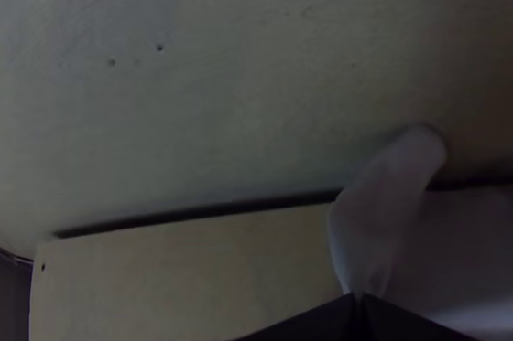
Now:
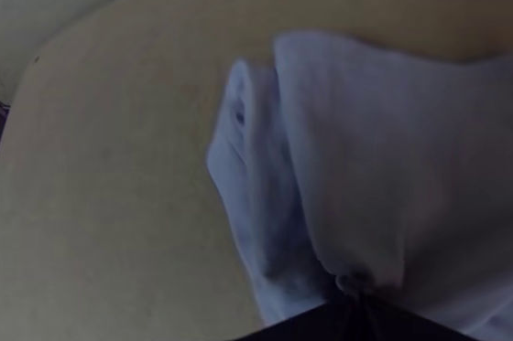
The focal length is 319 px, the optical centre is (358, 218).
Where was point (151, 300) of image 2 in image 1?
out of view
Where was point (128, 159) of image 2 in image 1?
out of view
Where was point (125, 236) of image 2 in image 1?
out of view
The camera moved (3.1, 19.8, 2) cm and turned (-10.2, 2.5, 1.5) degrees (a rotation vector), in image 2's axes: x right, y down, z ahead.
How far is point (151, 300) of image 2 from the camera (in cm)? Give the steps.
Same point in image 1: out of view, so can't triangulate
Depth ≈ 13.6 cm
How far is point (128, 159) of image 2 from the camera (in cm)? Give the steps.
Same point in image 1: out of view, so can't triangulate
Depth ≈ 15.3 cm
